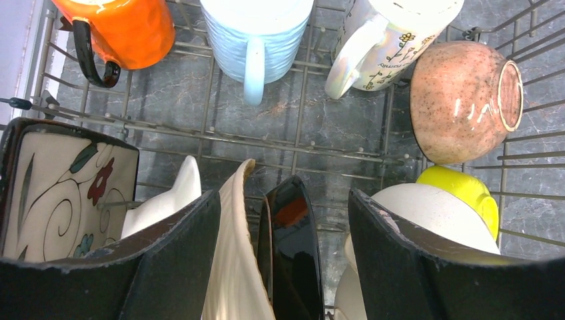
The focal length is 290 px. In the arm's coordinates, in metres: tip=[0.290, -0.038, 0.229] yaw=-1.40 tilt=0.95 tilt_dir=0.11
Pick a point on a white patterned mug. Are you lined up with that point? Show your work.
White patterned mug: pixel (389, 29)
Spot straight below the gripper: (277, 192)
Error right in the image ≈ 0.091 m
Error up in the image ≈ 0.129 m
Image right, in the arm's axes = (cos(yaw), sin(yaw)) = (cos(-1.40), sin(-1.40)) = (0.170, -0.985)
Image up, in the arm's axes = (-sin(yaw), cos(yaw)) = (0.985, 0.170)
Move = error right × image right + error up × image up = 0.091 × (0.170, -0.985) + 0.129 × (0.985, 0.170) = (0.143, -0.068) m
Goal = tip + move = (0.290, -0.038) + (0.143, -0.068) = (0.433, -0.106) m
Length of the move = √(0.143² + (-0.068)²) = 0.158 m
Lined up (within 0.02 m)? 0.158 ≥ 0.02, so no
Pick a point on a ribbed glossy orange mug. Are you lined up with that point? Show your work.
Ribbed glossy orange mug: pixel (128, 25)
Spot straight below the gripper: (277, 192)
Error right in the image ≈ -0.126 m
Error up in the image ≈ 0.144 m
Image right, in the arm's axes = (cos(yaw), sin(yaw)) = (cos(-1.40), sin(-1.40)) = (0.170, -0.985)
Image up, in the arm's axes = (-sin(yaw), cos(yaw)) = (0.985, 0.170)
Move = error right × image right + error up × image up = -0.126 × (0.170, -0.985) + 0.144 × (0.985, 0.170) = (0.120, 0.149) m
Goal = tip + move = (0.290, -0.038) + (0.120, 0.149) = (0.410, 0.111) m
Length of the move = √(0.120² + 0.149²) = 0.191 m
Lined up (within 0.02 m)? 0.191 ≥ 0.02, so no
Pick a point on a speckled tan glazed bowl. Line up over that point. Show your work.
Speckled tan glazed bowl: pixel (466, 87)
Spot straight below the gripper: (277, 192)
Error right in the image ≈ 0.166 m
Error up in the image ≈ 0.088 m
Image right, in the arm's axes = (cos(yaw), sin(yaw)) = (cos(-1.40), sin(-1.40)) = (0.170, -0.985)
Image up, in the arm's axes = (-sin(yaw), cos(yaw)) = (0.985, 0.170)
Move = error right × image right + error up × image up = 0.166 × (0.170, -0.985) + 0.088 × (0.985, 0.170) = (0.115, -0.149) m
Goal = tip + move = (0.290, -0.038) + (0.115, -0.149) = (0.405, -0.187) m
Length of the move = √(0.115² + (-0.149)²) = 0.188 m
Lined up already (within 0.02 m)? 0.188 ≥ 0.02, so no
